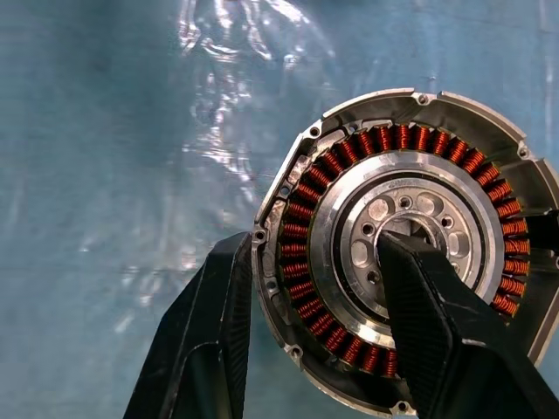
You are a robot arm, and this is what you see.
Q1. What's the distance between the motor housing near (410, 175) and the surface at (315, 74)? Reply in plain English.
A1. A straight line from the motor housing near (410, 175) to the surface at (315, 74) would be 6.7 cm long.

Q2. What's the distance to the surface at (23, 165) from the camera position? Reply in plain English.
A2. The camera is separated from the surface at (23, 165) by 12.8 cm.

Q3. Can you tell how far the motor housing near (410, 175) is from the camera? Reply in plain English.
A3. The motor housing near (410, 175) appears at a camera distance of 10.8 cm.

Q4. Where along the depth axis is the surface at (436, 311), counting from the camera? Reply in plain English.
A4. The surface at (436, 311) lies at roughly 6.4 cm from the camera.

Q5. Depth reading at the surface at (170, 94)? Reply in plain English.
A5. The depth of the surface at (170, 94) is 14.0 cm.

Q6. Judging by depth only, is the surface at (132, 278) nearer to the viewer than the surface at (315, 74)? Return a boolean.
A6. True

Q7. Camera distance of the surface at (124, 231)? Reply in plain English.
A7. The distance between the lens and the surface at (124, 231) is 12.8 cm.

